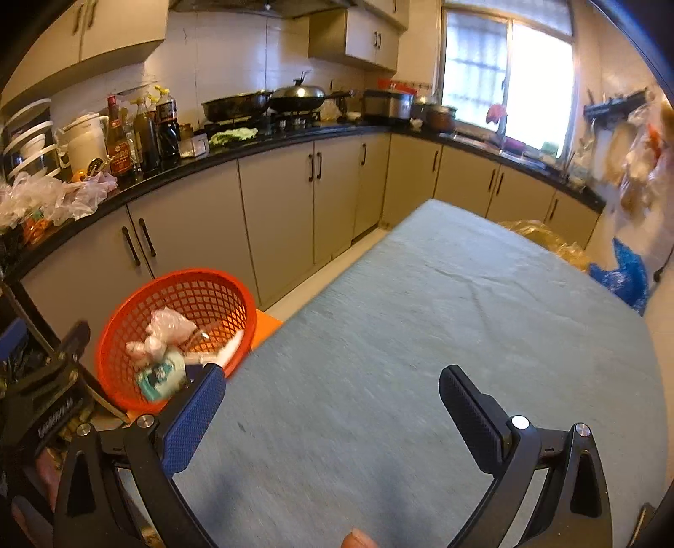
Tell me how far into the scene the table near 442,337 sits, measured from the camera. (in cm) 25.1 centimetres, roughly.
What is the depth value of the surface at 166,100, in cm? The camera is 54.6 centimetres from the surface at 166,100.
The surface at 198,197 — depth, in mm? I'd estimate 683 millimetres.
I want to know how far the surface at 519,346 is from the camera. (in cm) About 23.9 centimetres.
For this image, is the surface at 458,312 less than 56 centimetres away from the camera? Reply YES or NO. YES
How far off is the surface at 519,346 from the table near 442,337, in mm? Roughly 105 millimetres in a straight line.
